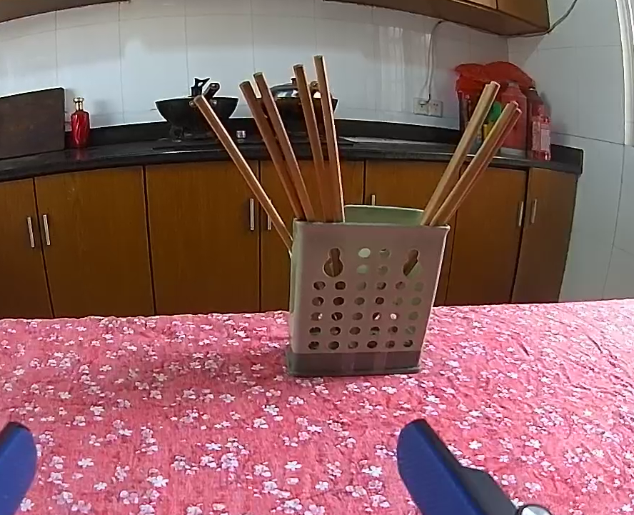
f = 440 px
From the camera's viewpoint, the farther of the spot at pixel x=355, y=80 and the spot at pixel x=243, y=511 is the spot at pixel x=355, y=80.
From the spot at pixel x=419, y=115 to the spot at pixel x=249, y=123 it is 0.97 m.
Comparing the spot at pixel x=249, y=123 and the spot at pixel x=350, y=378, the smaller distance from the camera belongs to the spot at pixel x=350, y=378.
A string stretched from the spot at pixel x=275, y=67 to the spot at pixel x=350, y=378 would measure 1.83 m.
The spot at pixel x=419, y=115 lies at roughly 2.19 m from the camera.
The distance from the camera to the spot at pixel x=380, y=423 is 0.33 m.
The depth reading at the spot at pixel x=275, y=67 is 1.92 m.
